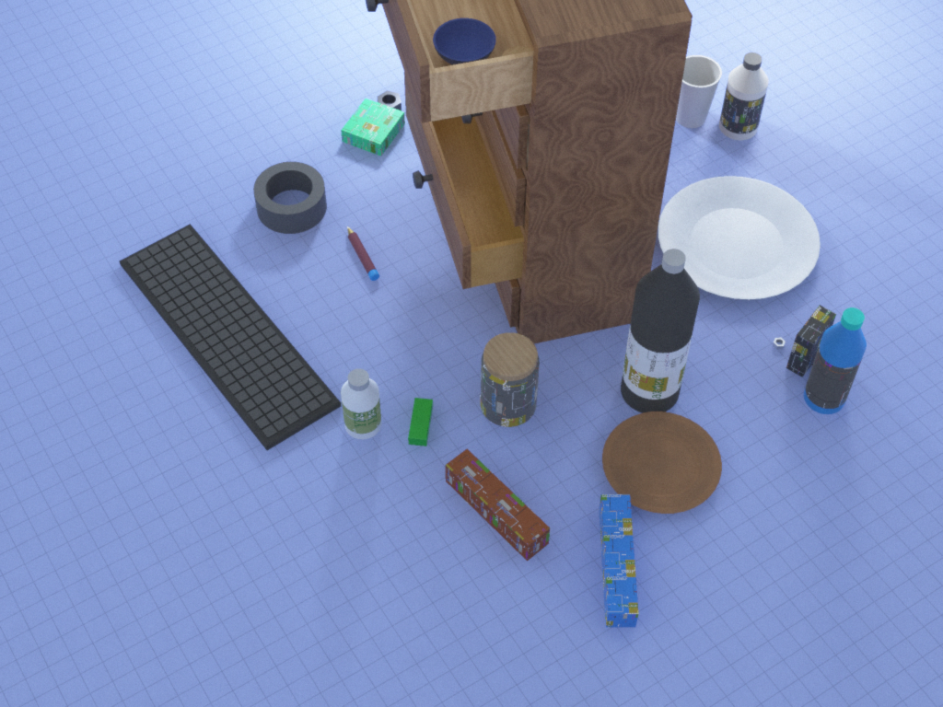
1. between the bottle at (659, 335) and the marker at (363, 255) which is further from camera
marker
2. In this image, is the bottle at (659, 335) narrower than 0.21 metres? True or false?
True.
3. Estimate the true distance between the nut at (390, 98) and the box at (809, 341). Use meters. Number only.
0.86
